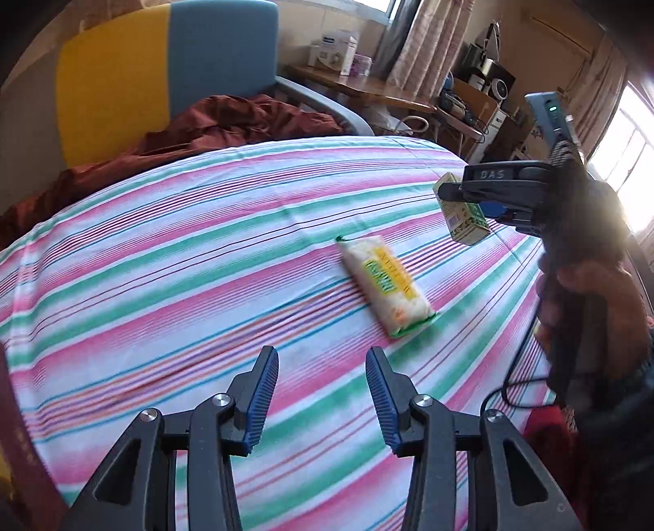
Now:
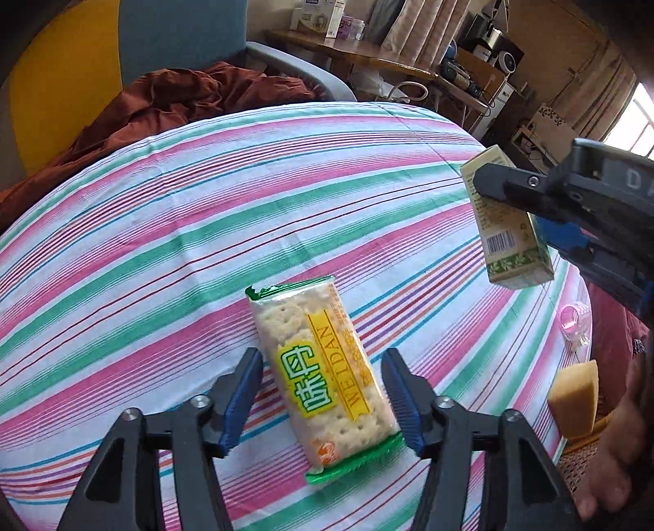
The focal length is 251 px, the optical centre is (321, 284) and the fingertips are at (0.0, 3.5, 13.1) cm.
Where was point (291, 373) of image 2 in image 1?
[372, 274]
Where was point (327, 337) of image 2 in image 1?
[389, 257]
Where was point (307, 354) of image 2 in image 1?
[380, 264]
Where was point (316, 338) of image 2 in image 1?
[380, 259]
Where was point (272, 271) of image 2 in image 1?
[348, 232]
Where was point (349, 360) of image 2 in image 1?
[399, 271]
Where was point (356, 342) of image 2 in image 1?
[402, 265]
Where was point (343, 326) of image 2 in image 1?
[393, 256]
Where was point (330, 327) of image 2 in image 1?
[386, 255]
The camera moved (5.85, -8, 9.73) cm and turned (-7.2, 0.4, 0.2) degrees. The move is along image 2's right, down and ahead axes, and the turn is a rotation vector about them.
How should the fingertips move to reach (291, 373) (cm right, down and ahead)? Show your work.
Match in image 1: (372, 274)
Lens distortion: small
Without the rotation = (372, 274) rotated by (7.2, -0.4, -0.2) degrees = (371, 242)
Shift in y = 242 - 373 = -131 px
Pixels from centre = 242 - 284 = -42 px
Depth = (focal length * move down - pixels from centre * move ahead) / shift = (251 * (-8) - (-42) * 9.73) / (-131) = (-2008 - (-408.66)) / (-131) = -1599.34 / (-131) = 12.2 cm
Right of the camera ~ -1.6 cm
Down from the camera ~ 4.5 cm
From the fingertips = (right, down, depth) - fingertips = (-1.6, 4.5, 12.2) - (0.0, 3.5, 13.1) = (-1.6, 1.0, -0.9) cm
Is that point where the fingertips would close? yes
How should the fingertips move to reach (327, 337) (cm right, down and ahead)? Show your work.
Match in image 1: (389, 257)
Lens distortion: small
Without the rotation = (389, 257) rotated by (7.2, -0.4, -0.2) degrees = (388, 224)
Shift in y = 224 - 337 = -113 px
Pixels from centre = 224 - 284 = -60 px
Depth = (focal length * move down - pixels from centre * move ahead) / shift = (251 * (-8) - (-60) * 9.73) / (-113) = (-2008 - (-583.8)) / (-113) = -1424.2 / (-113) = 12.6 cm
Right of the camera = (x - centre x) * depth / focal length = (327 - 321) * 12.6 / 251 = 0.3 cm
Down from the camera = (y - centre y) * depth / focal length = (337 - 284) * 12.6 / 251 = 2.7 cm
From the fingertips = (right, down, depth) - fingertips = (0.3, 2.7, 12.6) - (0.0, 3.5, 13.1) = (0.3, -0.8, -0.5) cm
Is that point where the fingertips would close? yes
